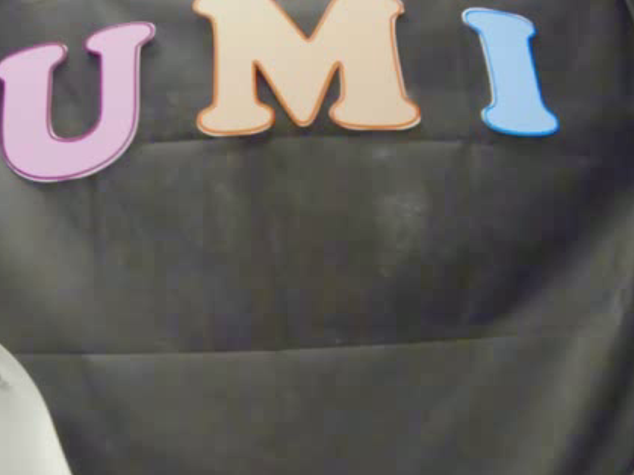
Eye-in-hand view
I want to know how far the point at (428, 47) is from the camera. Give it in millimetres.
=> Looks like 767 millimeters.
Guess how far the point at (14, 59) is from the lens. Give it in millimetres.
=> 743 millimeters.
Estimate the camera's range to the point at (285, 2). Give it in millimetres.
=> The camera is 742 millimeters from the point at (285, 2).
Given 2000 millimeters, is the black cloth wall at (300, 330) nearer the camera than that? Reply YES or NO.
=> YES
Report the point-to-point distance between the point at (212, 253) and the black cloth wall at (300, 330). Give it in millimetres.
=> It comes to 193 millimeters.
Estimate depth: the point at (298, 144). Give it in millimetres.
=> Around 749 millimeters.
